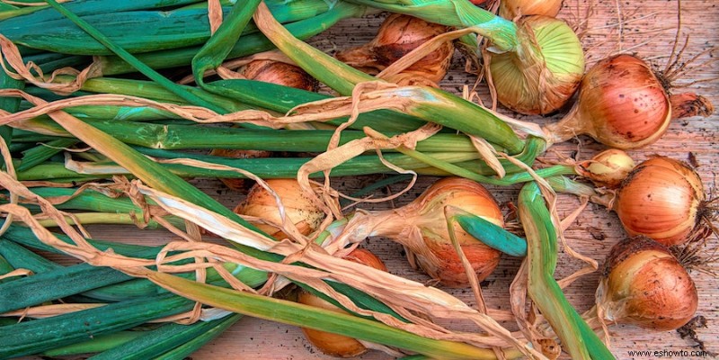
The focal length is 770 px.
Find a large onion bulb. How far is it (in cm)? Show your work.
Location: (398, 47)
Endpoints: (338, 52), (453, 52)
Size in the image = 453 − 338 = 115 px
Real size ≈ 8.3 cm
Depth = focal length × real size ÷ size in the image = 770 × 8.3 ÷ 115 = 55.6 cm
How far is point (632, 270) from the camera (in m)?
0.52
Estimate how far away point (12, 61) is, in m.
0.51
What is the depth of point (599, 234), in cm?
57.8
